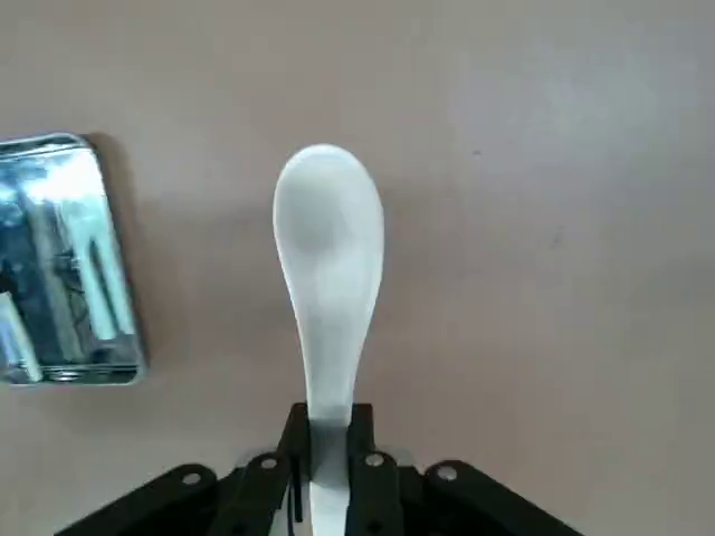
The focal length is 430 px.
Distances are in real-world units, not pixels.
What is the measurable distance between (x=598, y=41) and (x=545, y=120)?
0.07 meters

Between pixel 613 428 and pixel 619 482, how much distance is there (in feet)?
0.20

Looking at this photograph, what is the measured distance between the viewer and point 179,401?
0.48 m

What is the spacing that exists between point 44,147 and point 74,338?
208 mm

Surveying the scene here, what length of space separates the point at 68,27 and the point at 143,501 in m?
0.47

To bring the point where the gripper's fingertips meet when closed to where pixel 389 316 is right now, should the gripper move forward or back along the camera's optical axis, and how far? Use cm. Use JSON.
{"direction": "forward", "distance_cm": 25.6}

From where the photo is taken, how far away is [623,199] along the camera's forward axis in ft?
1.14

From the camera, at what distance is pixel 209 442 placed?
0.49m

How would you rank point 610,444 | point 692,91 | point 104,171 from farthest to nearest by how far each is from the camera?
point 104,171 > point 610,444 > point 692,91

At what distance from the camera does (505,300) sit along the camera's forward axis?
38.7 centimetres

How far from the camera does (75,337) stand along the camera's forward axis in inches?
19.05

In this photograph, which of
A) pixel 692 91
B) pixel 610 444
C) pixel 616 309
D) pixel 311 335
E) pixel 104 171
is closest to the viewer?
pixel 311 335

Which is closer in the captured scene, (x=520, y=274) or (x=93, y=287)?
(x=520, y=274)

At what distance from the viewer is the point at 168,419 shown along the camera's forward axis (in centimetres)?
49.4

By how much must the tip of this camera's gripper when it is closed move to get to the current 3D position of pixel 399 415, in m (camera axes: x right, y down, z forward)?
(0.049, 0.093, 0.280)

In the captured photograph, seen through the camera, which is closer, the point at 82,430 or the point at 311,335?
the point at 311,335

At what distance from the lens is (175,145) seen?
411mm

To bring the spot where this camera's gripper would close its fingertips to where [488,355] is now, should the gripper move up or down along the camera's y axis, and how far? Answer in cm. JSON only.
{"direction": "down", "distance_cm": 2.5}

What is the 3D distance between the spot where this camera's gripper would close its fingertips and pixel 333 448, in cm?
1.9

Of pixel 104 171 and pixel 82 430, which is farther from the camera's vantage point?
pixel 82 430

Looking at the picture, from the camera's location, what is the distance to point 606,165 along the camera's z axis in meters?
0.34

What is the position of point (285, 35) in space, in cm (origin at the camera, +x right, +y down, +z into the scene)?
(-6.3, -20.1, 36.7)

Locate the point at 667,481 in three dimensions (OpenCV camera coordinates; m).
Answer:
(0.286, 0.197, 0.399)

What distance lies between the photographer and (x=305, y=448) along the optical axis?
0.13 meters

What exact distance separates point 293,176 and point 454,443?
37.7 cm

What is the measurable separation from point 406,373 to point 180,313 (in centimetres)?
24.4

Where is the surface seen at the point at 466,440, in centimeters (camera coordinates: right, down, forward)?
(10.7, 17.0, 42.8)
